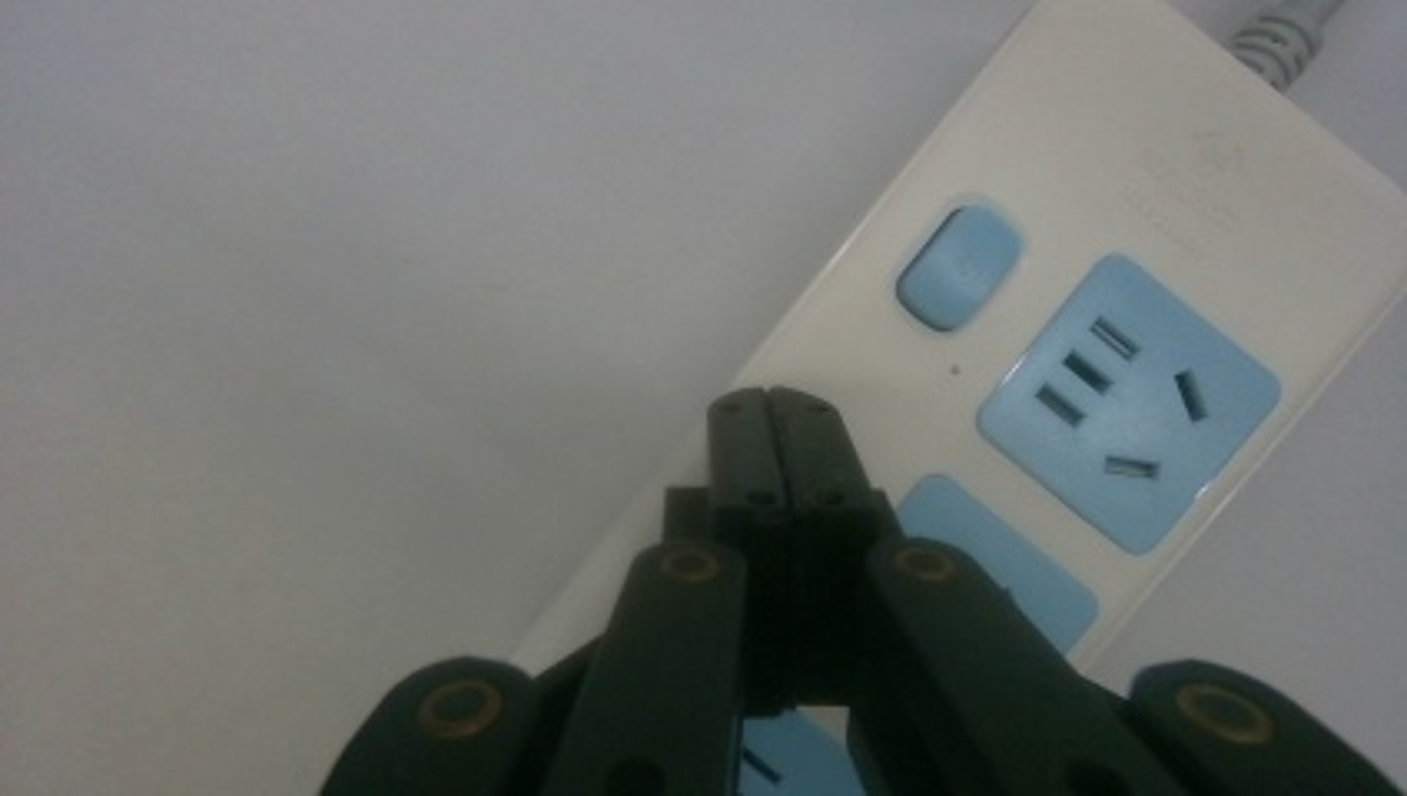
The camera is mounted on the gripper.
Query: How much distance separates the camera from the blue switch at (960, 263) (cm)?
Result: 10.8 cm.
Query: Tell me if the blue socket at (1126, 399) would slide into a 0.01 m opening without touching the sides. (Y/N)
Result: N.
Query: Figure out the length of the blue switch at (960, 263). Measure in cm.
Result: 1.9 cm.
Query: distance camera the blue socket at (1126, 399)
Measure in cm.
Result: 10.9 cm.
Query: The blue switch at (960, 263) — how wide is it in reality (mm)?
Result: 12 mm.
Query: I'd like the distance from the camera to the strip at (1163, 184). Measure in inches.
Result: 4.3 in.
